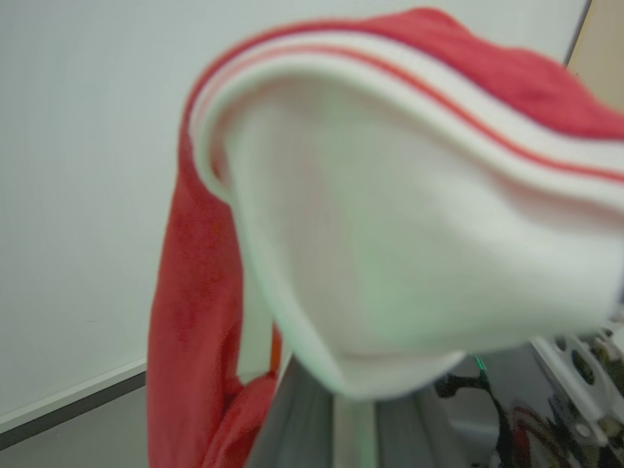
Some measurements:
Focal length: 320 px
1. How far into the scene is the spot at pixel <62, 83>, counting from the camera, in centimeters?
about 40.6 centimeters
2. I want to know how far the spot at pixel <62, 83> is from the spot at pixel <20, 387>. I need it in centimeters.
about 47.4 centimeters
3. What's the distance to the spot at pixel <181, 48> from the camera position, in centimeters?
about 46.5 centimeters
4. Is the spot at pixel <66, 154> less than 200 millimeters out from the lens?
no
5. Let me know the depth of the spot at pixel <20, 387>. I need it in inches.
about 20.3 inches
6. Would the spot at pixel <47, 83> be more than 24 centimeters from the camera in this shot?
yes
